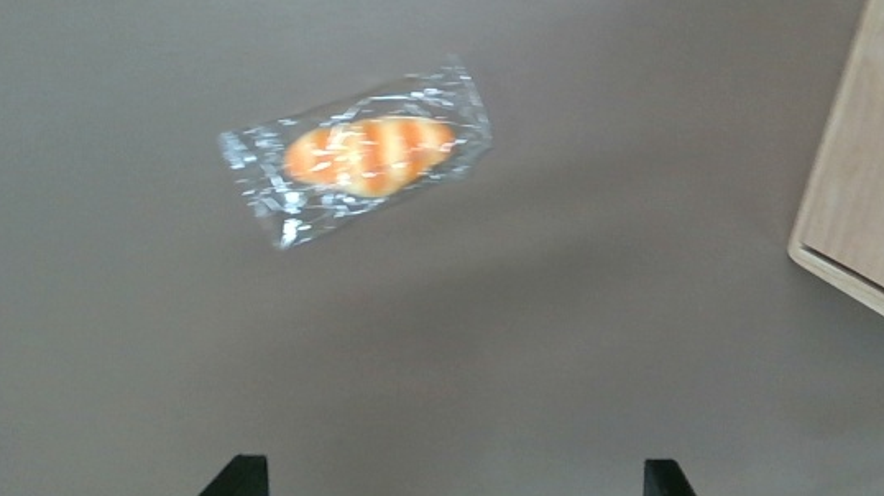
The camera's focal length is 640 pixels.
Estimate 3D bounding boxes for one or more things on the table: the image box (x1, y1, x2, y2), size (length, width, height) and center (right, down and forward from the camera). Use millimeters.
1. plastic wrapped bread: [220, 66, 491, 248]; [200, 96, 27]; [-61, -72, 501] mm

